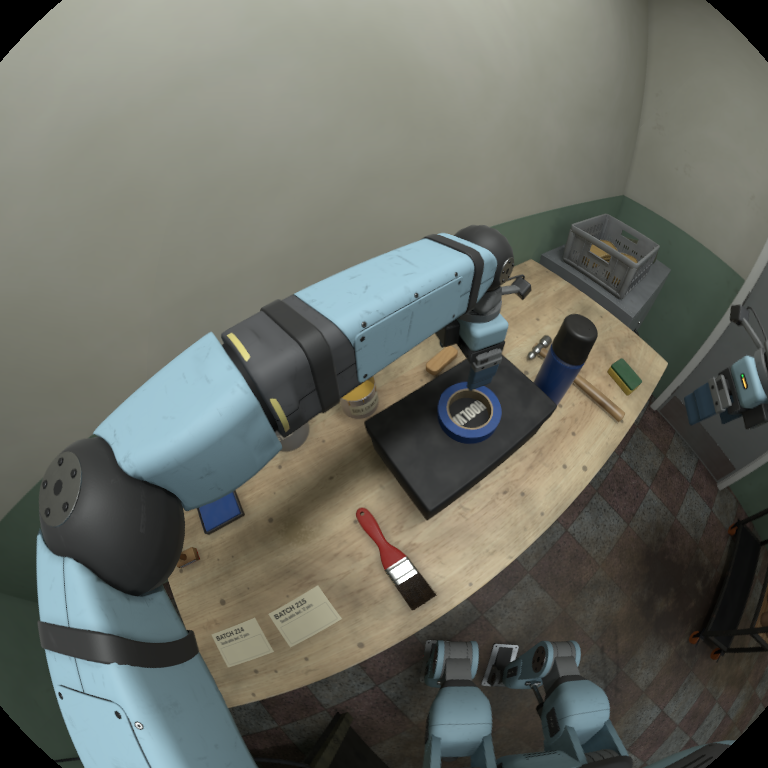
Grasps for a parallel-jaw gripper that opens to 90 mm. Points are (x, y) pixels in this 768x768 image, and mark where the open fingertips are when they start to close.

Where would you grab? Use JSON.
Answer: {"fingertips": [[376, 576], [415, 550]]}

